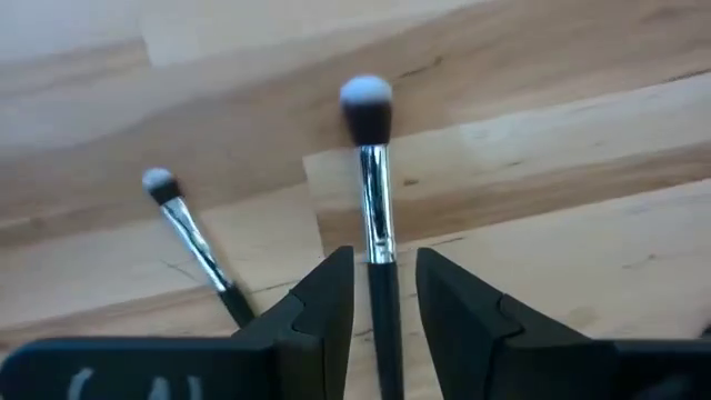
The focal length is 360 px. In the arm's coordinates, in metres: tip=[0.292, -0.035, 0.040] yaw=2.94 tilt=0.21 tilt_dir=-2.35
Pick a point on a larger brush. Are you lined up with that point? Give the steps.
Larger brush: at (373, 222)
Going straight down, the gripper lands at: (374, 237)
Gap right in the picture ≈ 0.000 m
Gap up in the picture ≈ 0.006 m
Picture right, in the arm's axes = (cos(yaw), sin(yaw)) = (cos(2.94), sin(2.94)) = (-0.980, 0.200)
Picture up, in the arm's axes = (-sin(yaw), cos(yaw)) = (-0.200, -0.980)
Move = gap right × picture right + gap up × picture up = 0.000 × (-0.980, 0.200) + 0.006 × (-0.200, -0.980) = (-0.001, -0.006) m
New position = tip + move = (0.292, -0.035) + (-0.001, -0.006) = (0.291, -0.041) m
Length of the move = √((-0.001)² + (-0.006)²) = 0.006 m
Lined up (within 0.02 m)? 0.006 < 0.02, so yes
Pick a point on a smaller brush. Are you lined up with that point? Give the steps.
Smaller brush: at (191, 236)
Going straight down, the gripper lands at: (374, 237)
Gap right in the picture ≈ -0.074 m
Gap up in the picture ≈ -0.001 m
Picture right, in the arm's axes = (cos(yaw), sin(yaw)) = (cos(2.94), sin(2.94)) = (-0.980, 0.200)
Picture up, in the arm's axes = (-sin(yaw), cos(yaw)) = (-0.200, -0.980)
Move = gap right × picture right + gap up × picture up = -0.074 × (-0.980, 0.200) + (-0.001) × (-0.200, -0.980) = (0.073, -0.014) m
New position = tip + move = (0.292, -0.035) + (0.073, -0.014) = (0.365, -0.049) m
Length of the move = √(0.073² + (-0.014)²) = 0.074 m
Lined up (within 0.02 m)? 0.074 ≥ 0.02, so no
